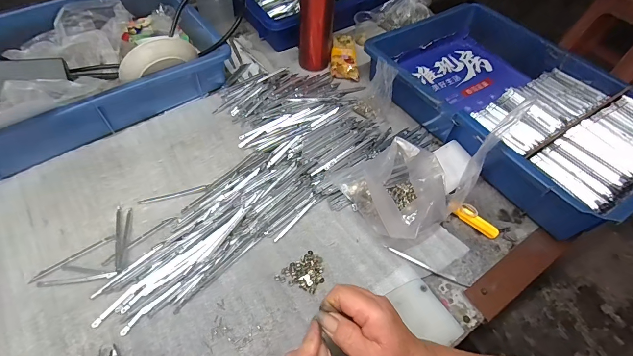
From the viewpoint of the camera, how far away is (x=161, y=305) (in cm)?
36.3

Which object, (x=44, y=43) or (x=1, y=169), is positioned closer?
(x=1, y=169)

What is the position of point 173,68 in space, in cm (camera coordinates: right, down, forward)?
(-21.2, -16.2, 48.3)

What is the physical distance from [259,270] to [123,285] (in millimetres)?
153

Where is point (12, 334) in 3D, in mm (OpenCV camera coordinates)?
(-317, 163, 338)

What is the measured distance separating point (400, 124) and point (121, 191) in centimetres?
43.0

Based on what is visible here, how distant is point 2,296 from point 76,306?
82 mm

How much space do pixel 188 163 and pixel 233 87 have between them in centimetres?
17.0

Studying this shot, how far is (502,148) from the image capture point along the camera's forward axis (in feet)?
1.373

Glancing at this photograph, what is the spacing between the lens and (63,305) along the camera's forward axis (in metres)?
0.358

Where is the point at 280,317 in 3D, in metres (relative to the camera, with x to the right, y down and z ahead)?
(-0.040, 0.154, 0.357)

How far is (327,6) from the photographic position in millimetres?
523

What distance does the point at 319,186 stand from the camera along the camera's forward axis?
0.449m

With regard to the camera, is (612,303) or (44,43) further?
(612,303)

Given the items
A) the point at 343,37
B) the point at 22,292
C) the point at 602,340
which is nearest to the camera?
the point at 22,292

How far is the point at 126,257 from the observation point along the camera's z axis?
1.267ft

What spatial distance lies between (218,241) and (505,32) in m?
0.630

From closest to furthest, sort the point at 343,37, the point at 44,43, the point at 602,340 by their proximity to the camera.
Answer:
the point at 44,43, the point at 343,37, the point at 602,340

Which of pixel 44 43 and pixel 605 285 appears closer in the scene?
pixel 44 43

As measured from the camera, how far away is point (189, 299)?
36.8 cm

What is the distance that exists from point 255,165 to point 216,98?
0.541 ft

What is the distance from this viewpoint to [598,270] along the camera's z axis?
40.08 inches

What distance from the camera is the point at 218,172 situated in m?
0.473
